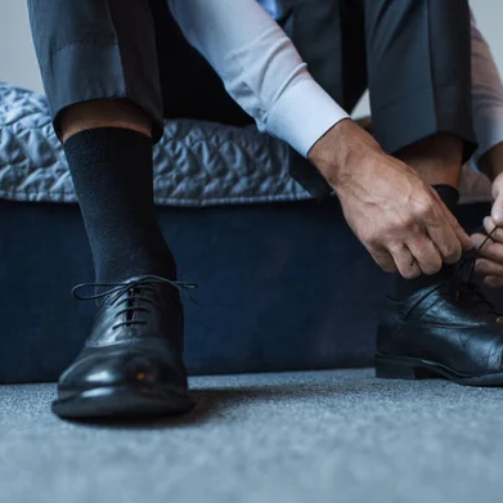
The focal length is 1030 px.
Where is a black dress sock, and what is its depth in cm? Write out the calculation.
Pixel: (118, 203)
Endpoints: (98, 129), (138, 274)
Span in pixels = √((138 − 98)² + (274 − 129)²) = 150 px
Actual span ≈ 14.8 cm
Depth = focal length × actual span ÷ span in pixels = 1030 × 14.8 ÷ 150 = 101.6 cm
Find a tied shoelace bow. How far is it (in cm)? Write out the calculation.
Pixel: (130, 296)
Endpoints: (73, 296), (196, 287)
Span in pixels = √((196 − 73)² + (296 − 287)²) = 123 px
Actual span ≈ 11.7 cm
Depth = focal length × actual span ÷ span in pixels = 1030 × 11.7 ÷ 123 = 98.0 cm
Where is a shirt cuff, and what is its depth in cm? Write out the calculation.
Pixel: (304, 115)
Endpoints: (273, 134), (329, 97)
Span in pixels = √((329 − 273)² + (134 − 97)²) = 67 px
Actual span ≈ 7.4 cm
Depth = focal length × actual span ÷ span in pixels = 1030 × 7.4 ÷ 67 = 113.8 cm
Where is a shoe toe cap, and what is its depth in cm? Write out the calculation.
Pixel: (122, 371)
Endpoints: (62, 374), (183, 368)
Span in pixels = √((183 − 62)² + (374 − 368)²) = 121 px
Actual span ≈ 10.5 cm
Depth = focal length × actual span ÷ span in pixels = 1030 × 10.5 ÷ 121 = 89.4 cm
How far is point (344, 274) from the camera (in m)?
1.463
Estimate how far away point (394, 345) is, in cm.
122.1
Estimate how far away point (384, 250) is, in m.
1.111
